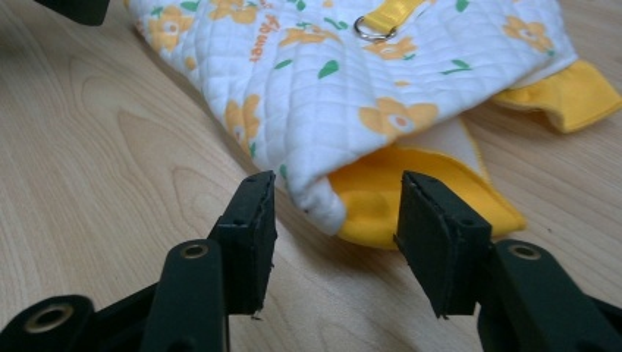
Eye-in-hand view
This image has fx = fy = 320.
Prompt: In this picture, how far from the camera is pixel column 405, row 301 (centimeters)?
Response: 11.6

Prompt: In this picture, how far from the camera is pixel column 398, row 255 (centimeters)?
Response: 12.5

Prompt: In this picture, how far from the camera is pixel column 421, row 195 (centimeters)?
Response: 8.3

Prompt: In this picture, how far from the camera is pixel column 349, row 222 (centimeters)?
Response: 11.2

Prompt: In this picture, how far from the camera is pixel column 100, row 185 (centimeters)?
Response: 14.9

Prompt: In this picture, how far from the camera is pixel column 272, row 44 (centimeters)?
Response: 14.7

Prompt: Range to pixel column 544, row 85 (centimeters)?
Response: 14.9

